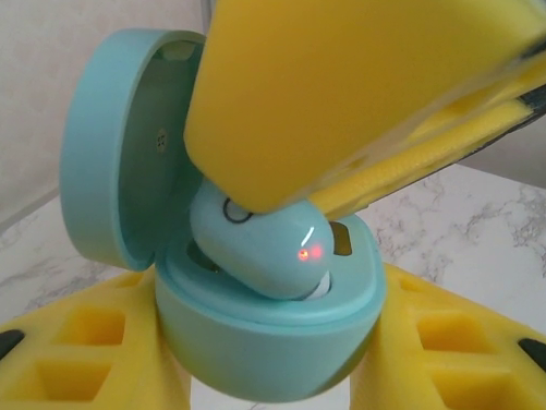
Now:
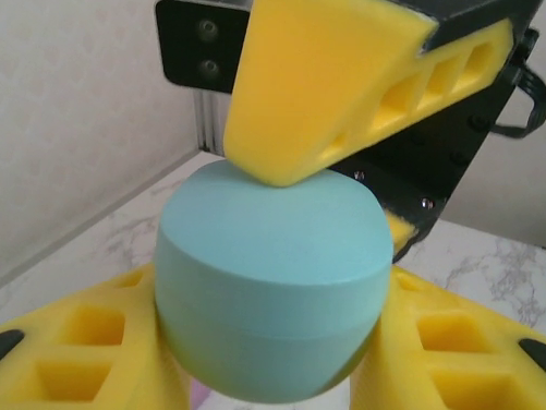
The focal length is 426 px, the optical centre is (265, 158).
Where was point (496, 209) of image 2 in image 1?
[520, 156]
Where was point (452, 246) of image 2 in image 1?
[474, 192]
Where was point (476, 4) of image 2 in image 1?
moved
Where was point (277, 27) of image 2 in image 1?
out of view
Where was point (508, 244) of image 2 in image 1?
[532, 191]
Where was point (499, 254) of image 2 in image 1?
[523, 201]
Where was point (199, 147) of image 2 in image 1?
hidden
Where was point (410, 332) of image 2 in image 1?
on the gripper
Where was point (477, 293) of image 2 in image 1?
[499, 239]
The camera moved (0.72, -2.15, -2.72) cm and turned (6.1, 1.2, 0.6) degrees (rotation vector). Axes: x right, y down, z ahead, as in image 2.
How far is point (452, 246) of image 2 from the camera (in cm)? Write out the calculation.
Match in image 1: (474, 192)
Lens distortion: small
Corrected for the turn = (474, 192) rotated by (-6.1, -1.2, -0.6) degrees = (466, 235)
Disparity in x = 466 - 452 = 14 px
Pixels from centre = 466 - 265 = 201 px
Depth = (focal length * move right - pixels from centre * move ahead) / disparity = (426 * 0.72 - 201 * (-2.72)) / 14 = (306.72 - (-546.72)) / 14 = 853.44 / 14 = 61.0 cm
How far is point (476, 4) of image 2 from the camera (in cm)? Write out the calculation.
Match in image 1: it moved, so can't triangulate
Depth by eye ≈ 6.9 cm
